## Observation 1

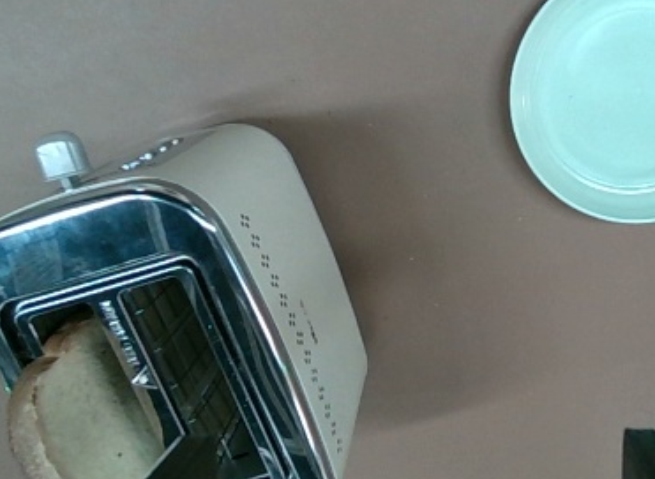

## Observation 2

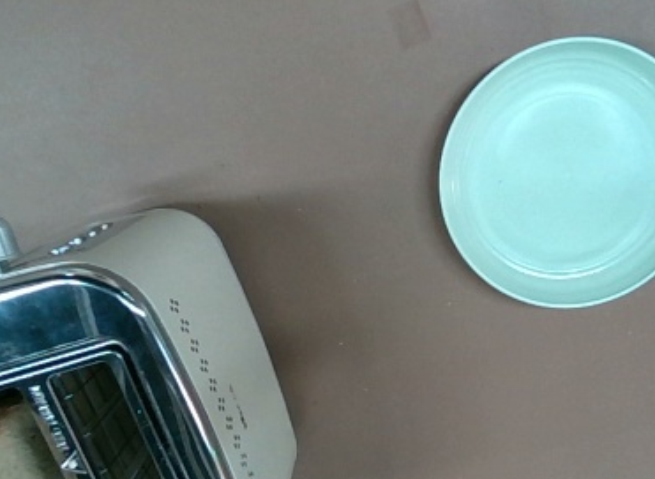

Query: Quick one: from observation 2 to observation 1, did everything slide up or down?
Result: up
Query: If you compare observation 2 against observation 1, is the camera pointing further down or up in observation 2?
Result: up
